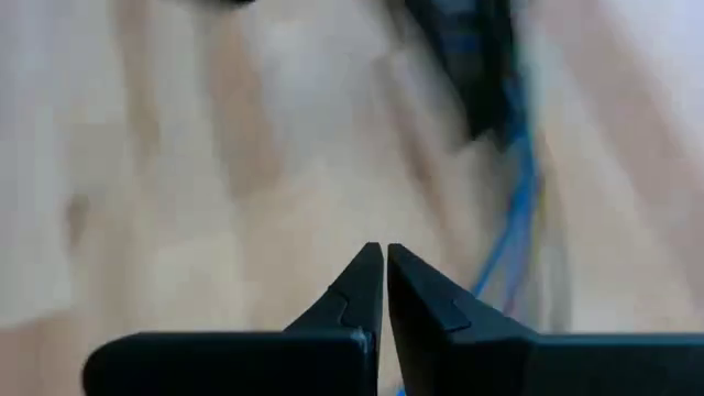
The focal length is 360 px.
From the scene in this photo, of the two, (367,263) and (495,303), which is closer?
(367,263)

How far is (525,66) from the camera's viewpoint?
0.17 meters

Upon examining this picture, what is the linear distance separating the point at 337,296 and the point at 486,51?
15.7 centimetres

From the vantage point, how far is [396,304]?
0.09 metres

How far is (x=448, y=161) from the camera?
166 millimetres

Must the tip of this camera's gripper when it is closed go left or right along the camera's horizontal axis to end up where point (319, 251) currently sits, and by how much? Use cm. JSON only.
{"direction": "left", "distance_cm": 2.6}

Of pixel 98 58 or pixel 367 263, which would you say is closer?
pixel 367 263

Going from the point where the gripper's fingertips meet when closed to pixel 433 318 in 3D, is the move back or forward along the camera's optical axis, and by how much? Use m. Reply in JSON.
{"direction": "back", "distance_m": 0.047}

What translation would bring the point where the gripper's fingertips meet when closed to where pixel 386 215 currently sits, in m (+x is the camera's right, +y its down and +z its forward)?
(0.005, -0.011, 0.055)

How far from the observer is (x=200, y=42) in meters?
0.20

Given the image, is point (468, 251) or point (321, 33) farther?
point (321, 33)

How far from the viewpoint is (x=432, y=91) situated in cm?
17.4

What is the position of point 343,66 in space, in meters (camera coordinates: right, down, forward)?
(-0.005, -0.069, 0.184)

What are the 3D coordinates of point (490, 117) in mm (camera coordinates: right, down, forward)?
(65, -39, 168)

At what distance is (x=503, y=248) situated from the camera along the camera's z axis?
15.4 centimetres

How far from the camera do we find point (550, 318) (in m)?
0.15

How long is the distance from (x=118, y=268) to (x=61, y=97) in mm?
110

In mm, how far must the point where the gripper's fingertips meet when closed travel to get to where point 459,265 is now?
59

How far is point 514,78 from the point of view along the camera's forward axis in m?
0.17

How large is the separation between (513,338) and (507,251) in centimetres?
12.5

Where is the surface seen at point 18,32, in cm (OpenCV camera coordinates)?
(-20.6, -10.3, 21.8)

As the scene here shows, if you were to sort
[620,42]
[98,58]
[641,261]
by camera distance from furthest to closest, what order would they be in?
[98,58] → [620,42] → [641,261]

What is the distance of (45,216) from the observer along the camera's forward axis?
0.19 metres

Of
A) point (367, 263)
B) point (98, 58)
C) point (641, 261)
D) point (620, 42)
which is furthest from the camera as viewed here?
point (98, 58)

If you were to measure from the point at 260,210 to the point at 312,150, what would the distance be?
0.128ft

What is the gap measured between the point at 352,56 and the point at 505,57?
7.6 centimetres

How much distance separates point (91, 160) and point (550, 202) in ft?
0.76
